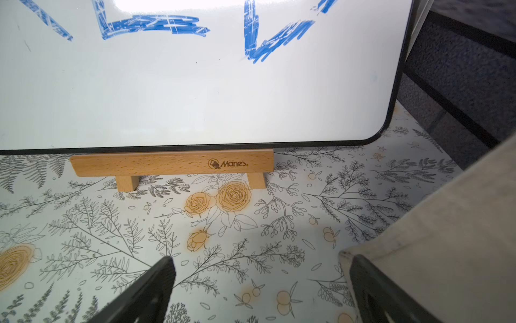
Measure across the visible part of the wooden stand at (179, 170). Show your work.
Physical size ≈ 18.9 cm
Edges: (76, 173), (273, 168)
Size in pixels = √((273 - 76)² + (173 - 168)²) = 197 px
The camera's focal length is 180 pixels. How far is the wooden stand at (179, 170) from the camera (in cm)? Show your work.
Distance from the camera = focal length · physical size / size in pixels = 180 · 18.9 / 197 = 17.3 cm
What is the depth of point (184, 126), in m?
0.177
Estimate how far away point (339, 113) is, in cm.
17.3
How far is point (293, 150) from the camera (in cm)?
25.0
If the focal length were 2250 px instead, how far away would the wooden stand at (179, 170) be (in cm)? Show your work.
Distance from the camera = focal length · physical size / size in pixels = 2250 · 18.9 / 197 = 215.9 cm
